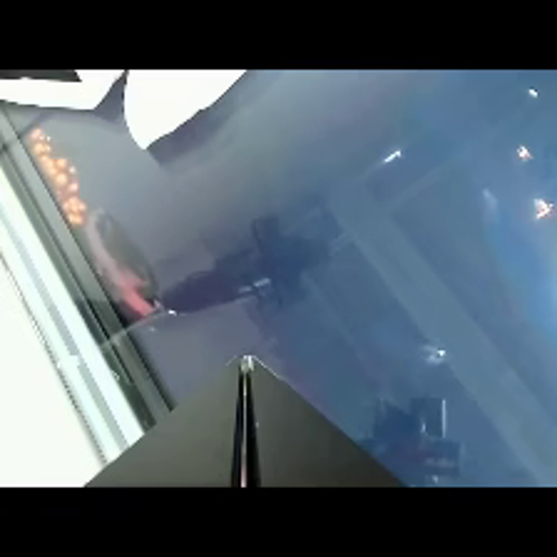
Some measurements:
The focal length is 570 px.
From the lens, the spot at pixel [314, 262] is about 43.0 cm away.
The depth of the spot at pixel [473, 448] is 37.2 cm.
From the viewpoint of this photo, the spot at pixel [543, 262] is 38.1 cm away.
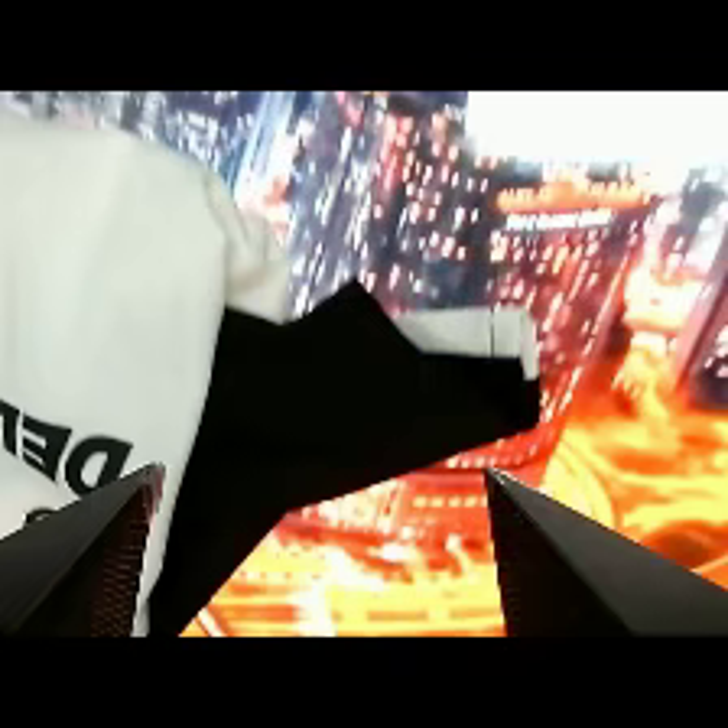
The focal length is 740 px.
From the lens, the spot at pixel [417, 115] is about 37.9 cm away.
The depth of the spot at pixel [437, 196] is 37.5 cm.
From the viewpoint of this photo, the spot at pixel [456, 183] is 37.2 cm away.
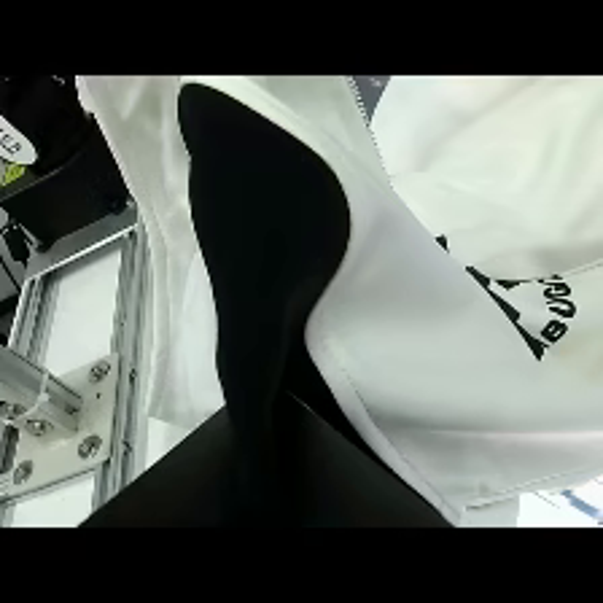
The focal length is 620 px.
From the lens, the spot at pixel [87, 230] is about 70.5 cm away.
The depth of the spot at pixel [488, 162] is 45.5 cm.
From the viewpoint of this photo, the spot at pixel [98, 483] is 47.9 cm away.
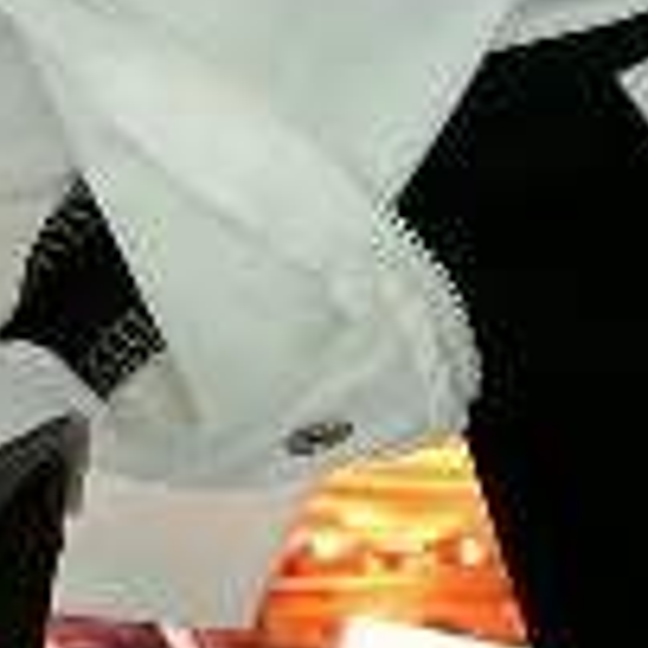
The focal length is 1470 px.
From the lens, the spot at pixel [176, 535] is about 28.8 cm away.
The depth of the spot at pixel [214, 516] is 28.6 cm.
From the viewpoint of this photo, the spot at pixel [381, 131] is 23.5 cm away.
